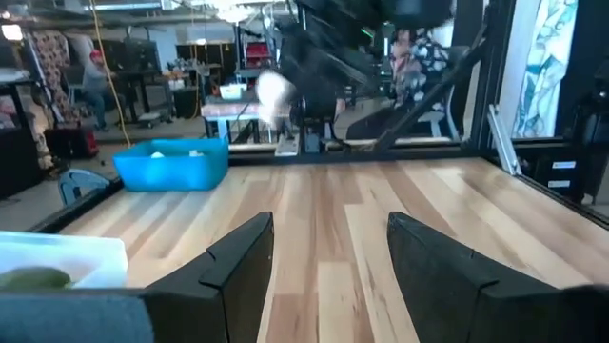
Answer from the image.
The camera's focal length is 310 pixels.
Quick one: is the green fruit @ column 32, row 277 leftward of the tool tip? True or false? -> True
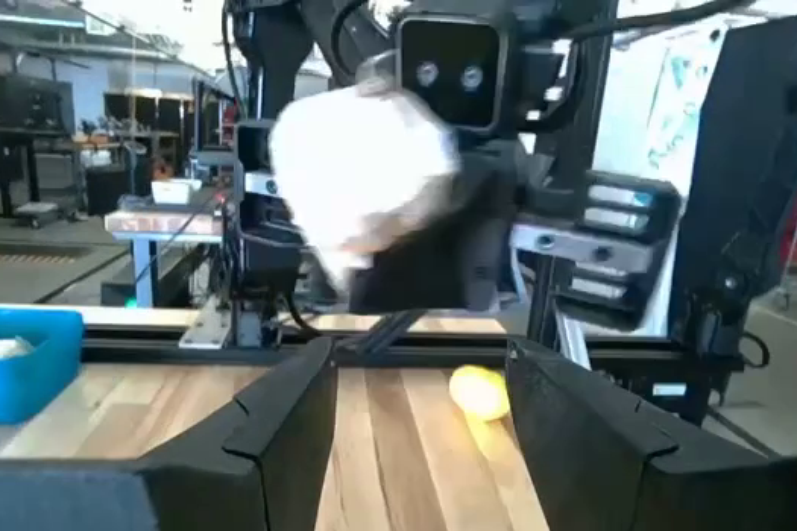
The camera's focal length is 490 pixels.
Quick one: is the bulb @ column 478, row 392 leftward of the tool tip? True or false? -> False
